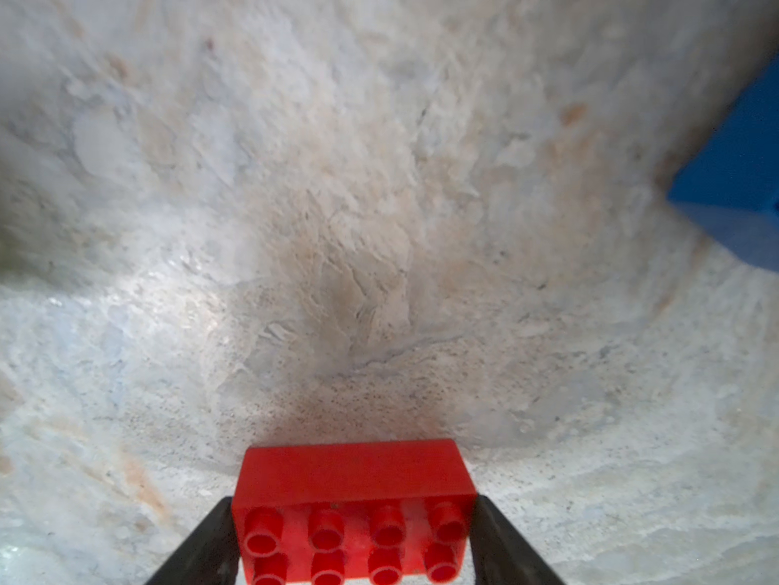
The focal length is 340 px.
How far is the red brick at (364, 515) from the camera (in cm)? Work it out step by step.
Physical span: about 6.1 cm
Opposite edges: (235, 522), (470, 511)
Span in the image = sqrt((470 - 235)^2 + (522 - 511)^2) = 235 px
Distance = focal length * physical span / span in the image = 340 * 6.1 / 235 = 8.8 cm
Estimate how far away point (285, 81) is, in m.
0.07
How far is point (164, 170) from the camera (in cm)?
7.1
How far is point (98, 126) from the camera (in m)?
0.07
